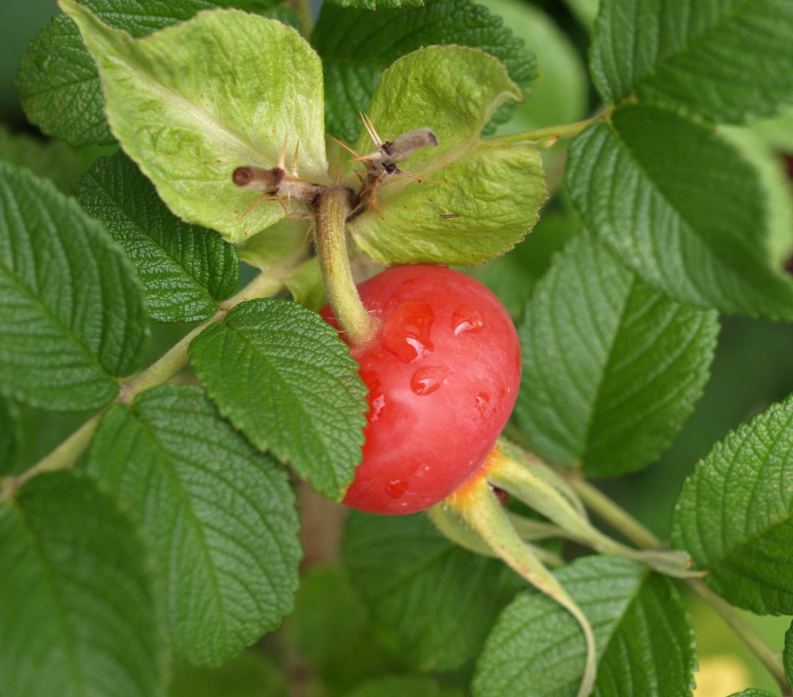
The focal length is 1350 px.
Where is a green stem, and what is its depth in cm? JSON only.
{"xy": [339, 265], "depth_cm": 13.1}
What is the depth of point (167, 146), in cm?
12.6
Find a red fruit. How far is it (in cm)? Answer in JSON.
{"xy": [431, 385], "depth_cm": 12.8}
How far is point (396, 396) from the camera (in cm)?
12.8
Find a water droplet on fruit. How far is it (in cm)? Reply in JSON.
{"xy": [408, 331], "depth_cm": 13.0}
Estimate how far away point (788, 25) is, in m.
0.132
